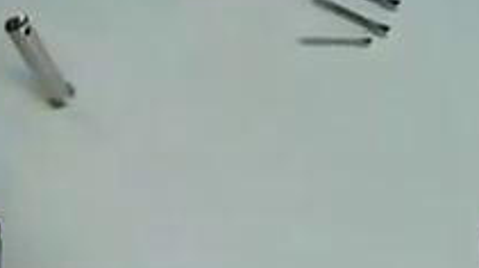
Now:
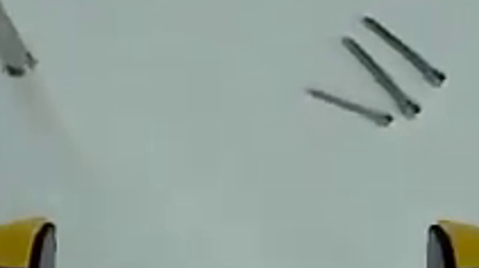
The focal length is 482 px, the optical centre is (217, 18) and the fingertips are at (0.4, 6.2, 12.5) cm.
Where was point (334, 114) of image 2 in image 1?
[321, 52]
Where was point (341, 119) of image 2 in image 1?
[331, 51]
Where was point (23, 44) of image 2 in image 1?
[61, 76]
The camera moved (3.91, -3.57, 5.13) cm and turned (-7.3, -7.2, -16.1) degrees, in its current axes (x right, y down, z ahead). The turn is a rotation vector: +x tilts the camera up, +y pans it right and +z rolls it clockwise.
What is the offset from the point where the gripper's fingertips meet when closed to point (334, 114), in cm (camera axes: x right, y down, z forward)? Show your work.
Same point in image 1: (321, 52)
Lens distortion: small
With the camera's turn undone = (321, 52) rotated by (7.3, 7.2, 16.1) degrees = (380, 28)
Disparity in y = 28 - 114 = -86 px
Pixels from centre = 28 - 18 = 10 px
Depth = (focal length * move down - pixels from centre * move ahead) / disparity = (482 * (-3.57) - 10 * 5.13) / (-86) = (-1720.74 - 51.3) / (-86) = -1772.04 / (-86) = 20.6 cm
Right of the camera ~ 5.2 cm
Down from the camera ~ 4.2 cm
From the fingertips = (right, down, depth) - fingertips = (5.2, 4.2, 20.6) - (0.4, 6.2, 12.5) = (4.8, -2.0, 8.1) cm
Is that point where the fingertips would close? no
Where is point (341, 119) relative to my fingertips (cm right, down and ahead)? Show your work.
Same point in image 1: (331, 51)
Lens distortion: small
With the camera's turn undone = (331, 51) rotated by (7.3, 7.2, 16.1) degrees = (390, 30)
Disparity in y = 30 - 119 = -89 px
Pixels from centre = 30 - 18 = 12 px
Depth = (focal length * move down - pixels from centre * move ahead) / disparity = (482 * (-3.57) - 12 * 5.13) / (-89) = (-1720.74 - 61.56) / (-89) = -1782.3 / (-89) = 20.0 cm
Right of the camera ~ 5.3 cm
Down from the camera ~ 4.3 cm
From the fingertips = (right, down, depth) - fingertips = (5.3, 4.3, 20.0) - (0.4, 6.2, 12.5) = (4.9, -1.9, 7.5) cm
Is that point where the fingertips would close? no
